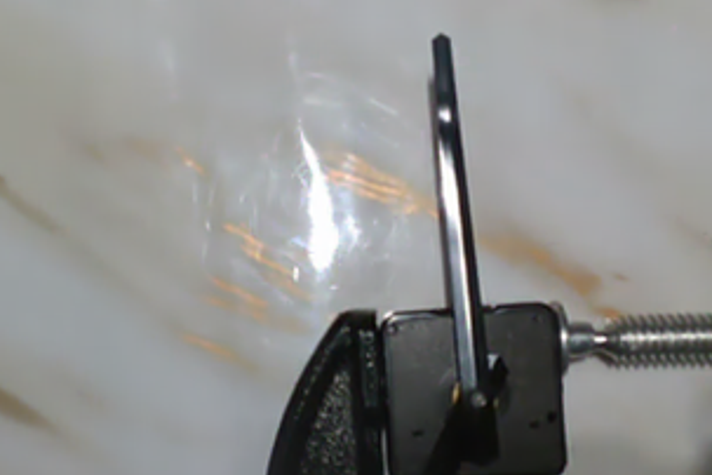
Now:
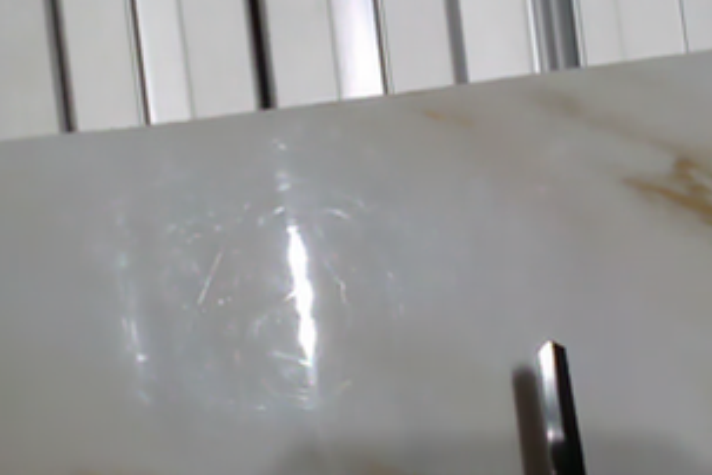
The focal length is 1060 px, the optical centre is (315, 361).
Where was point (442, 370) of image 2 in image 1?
[380, 77]
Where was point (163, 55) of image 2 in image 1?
out of view
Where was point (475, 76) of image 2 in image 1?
out of view
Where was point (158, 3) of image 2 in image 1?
out of view
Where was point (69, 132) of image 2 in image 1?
out of view
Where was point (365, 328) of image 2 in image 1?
[327, 46]
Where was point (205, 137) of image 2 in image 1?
out of view
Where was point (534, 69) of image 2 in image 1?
out of view
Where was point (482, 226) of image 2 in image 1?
out of view
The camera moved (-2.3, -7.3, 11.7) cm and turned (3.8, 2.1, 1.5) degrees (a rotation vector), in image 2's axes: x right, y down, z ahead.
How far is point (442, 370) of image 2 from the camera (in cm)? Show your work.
Match in image 1: (380, 77)
Lens distortion: small
With the camera's turn undone = (380, 77) rotated by (-3.8, -2.1, -1.5) degrees = (334, 150)
Disparity in y = 150 − 370 = -220 px
Pixels from centre = 150 − 361 = -211 px
Depth = (focal length × move down − pixels from centre × move ahead) / disparity = (1060 × (-7.3) − (-211) × 11.7) / (-220) = (-7738 − (-2468.7)) / (-220) = -5269.3 / (-220) = 24.0 cm
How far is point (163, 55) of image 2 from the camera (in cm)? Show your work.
Match in image 1: out of view, so can't triangulate
Depth ≈ 24.7 cm
